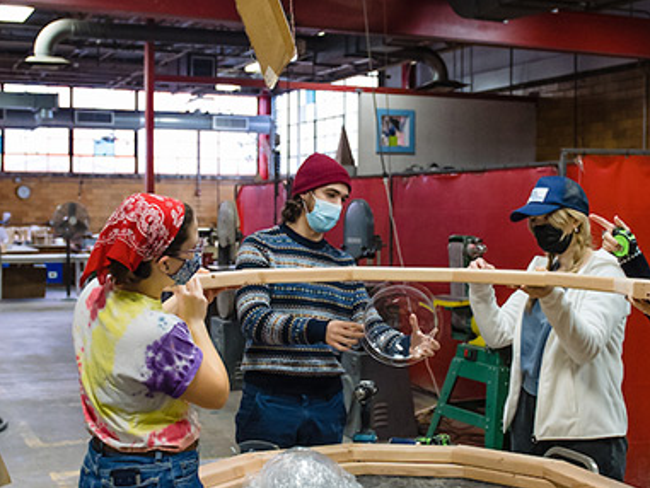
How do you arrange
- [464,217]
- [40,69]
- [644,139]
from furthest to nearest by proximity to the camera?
1. [40,69]
2. [644,139]
3. [464,217]

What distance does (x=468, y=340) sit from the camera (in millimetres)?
5773

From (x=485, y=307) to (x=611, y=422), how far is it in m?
0.49

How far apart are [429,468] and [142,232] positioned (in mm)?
1270

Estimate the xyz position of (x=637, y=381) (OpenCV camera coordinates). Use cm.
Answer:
(158, 70, 479)

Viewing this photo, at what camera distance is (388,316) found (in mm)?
3024

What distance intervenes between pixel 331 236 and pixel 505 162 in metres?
4.46

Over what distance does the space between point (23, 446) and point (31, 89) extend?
13668mm

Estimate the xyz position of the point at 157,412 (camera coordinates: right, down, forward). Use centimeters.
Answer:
(-34, 35, 189)

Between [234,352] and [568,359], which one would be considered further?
[234,352]

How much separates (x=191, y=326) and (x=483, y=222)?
523 cm

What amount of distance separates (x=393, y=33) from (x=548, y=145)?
14.1ft

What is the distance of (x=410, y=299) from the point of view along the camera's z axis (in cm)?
302

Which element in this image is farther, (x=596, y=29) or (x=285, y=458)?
(x=596, y=29)

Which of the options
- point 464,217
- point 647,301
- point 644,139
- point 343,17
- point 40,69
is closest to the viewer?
point 647,301

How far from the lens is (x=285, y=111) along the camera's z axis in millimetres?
14563

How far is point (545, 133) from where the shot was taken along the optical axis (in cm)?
1241

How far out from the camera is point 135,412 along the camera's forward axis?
1.87 meters

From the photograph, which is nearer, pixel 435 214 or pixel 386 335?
pixel 386 335

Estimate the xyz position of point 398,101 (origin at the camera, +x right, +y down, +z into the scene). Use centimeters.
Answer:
(91, -178, 1181)

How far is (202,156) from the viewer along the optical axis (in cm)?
1958

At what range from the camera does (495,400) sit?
4992 millimetres

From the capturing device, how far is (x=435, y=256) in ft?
25.3
